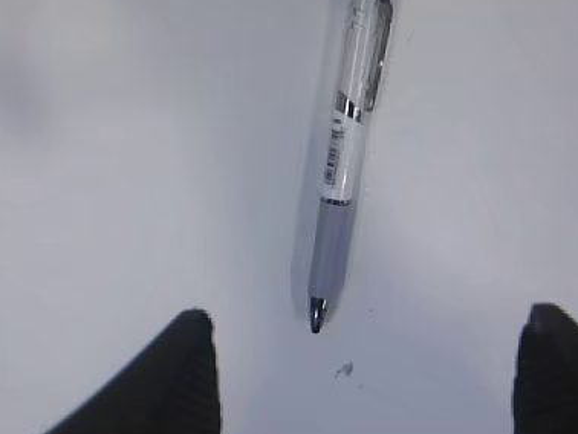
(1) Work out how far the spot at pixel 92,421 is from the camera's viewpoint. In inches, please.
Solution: 3.5 inches.
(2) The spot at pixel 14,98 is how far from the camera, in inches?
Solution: 11.7 inches.
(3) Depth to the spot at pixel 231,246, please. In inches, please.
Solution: 11.9 inches.
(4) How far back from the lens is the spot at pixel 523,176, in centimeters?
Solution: 28.2 centimeters.
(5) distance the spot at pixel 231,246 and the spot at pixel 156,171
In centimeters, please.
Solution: 4.1 centimeters.
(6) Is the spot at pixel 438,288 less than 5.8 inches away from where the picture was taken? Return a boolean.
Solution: False
